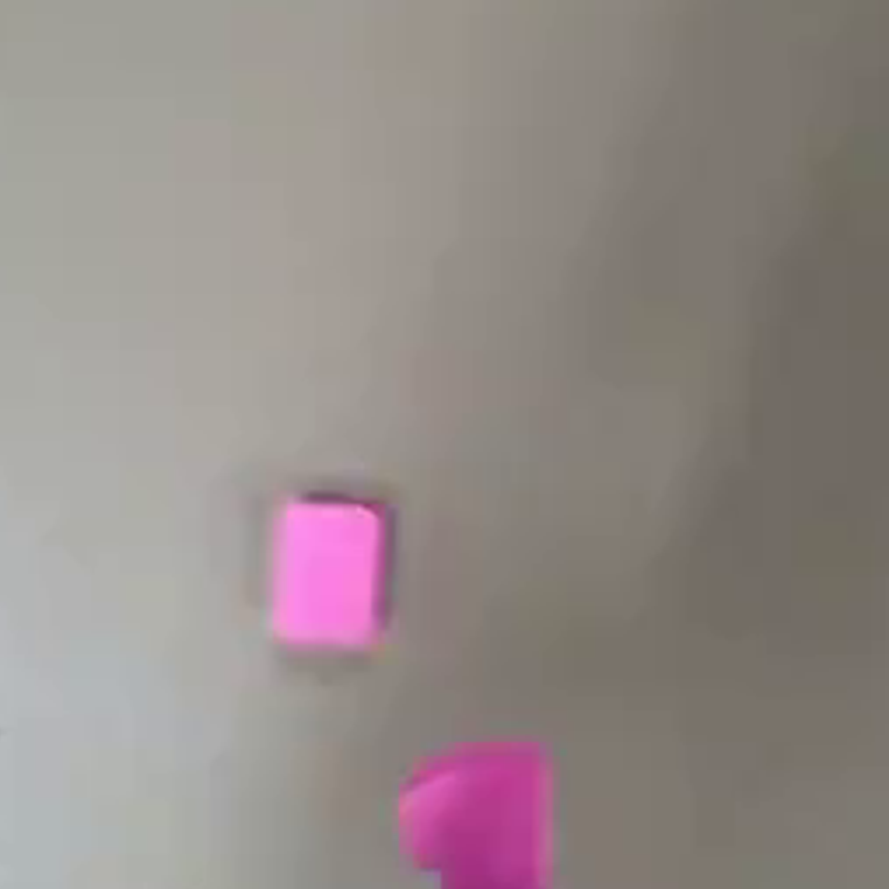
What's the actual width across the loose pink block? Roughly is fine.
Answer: 3 centimeters.
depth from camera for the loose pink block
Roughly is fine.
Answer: 32 centimeters.
